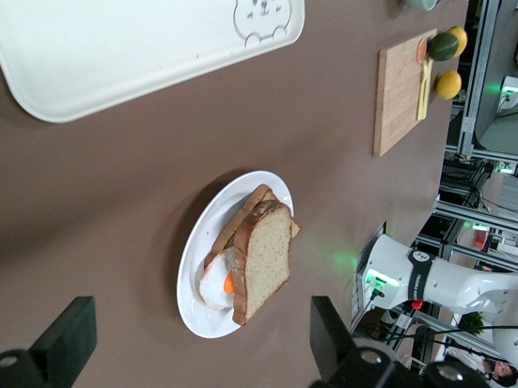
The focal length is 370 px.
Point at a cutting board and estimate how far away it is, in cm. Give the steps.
Location: (400, 69)
Endpoints: (386, 151), (408, 40)
Size in the image = √((408 - 386)² + (151 - 40)²) = 113 px
True size ≈ 25.1 cm
Depth = focal length · true size / size in the image = 370 · 25.1 / 113 = 82.2 cm
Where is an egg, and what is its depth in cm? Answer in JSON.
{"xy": [216, 285], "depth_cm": 44.6}
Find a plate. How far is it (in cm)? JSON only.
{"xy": [208, 322], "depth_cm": 45.7}
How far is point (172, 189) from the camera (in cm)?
39.7
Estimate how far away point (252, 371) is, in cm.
62.2
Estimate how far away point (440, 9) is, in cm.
95.8
